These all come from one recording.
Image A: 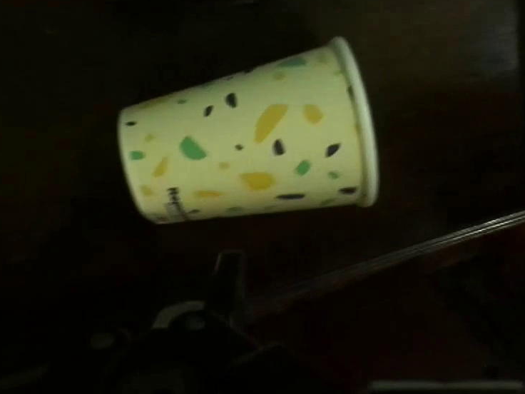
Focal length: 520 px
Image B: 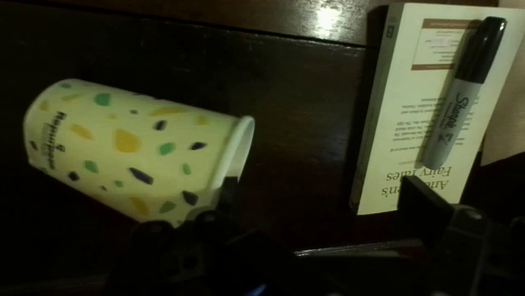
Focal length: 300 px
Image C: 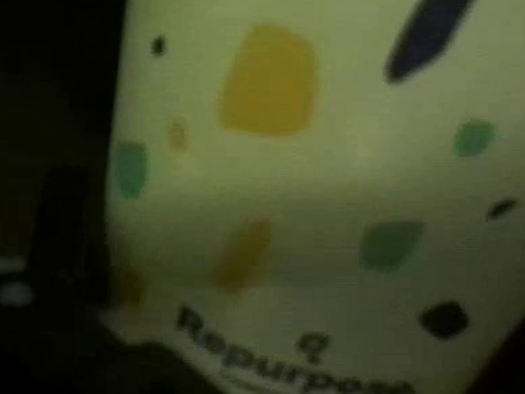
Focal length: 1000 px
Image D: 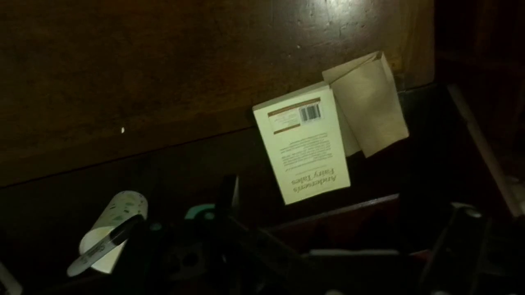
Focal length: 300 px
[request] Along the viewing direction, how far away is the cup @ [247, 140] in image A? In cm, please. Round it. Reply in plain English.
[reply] Close to 22 cm.
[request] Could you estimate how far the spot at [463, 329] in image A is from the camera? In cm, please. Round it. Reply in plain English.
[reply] Maybe 32 cm.
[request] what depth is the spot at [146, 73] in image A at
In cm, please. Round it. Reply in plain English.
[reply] Depth: 28 cm.
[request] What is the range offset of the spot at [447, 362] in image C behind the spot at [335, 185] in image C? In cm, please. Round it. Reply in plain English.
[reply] By about 2 cm.
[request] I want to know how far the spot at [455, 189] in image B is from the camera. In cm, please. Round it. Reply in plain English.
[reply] Close to 33 cm.
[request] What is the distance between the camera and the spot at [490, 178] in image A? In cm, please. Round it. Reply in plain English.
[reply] It's about 36 cm away.
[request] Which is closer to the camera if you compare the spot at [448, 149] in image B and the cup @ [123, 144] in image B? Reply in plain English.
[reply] The closer one is the cup @ [123, 144] in image B.
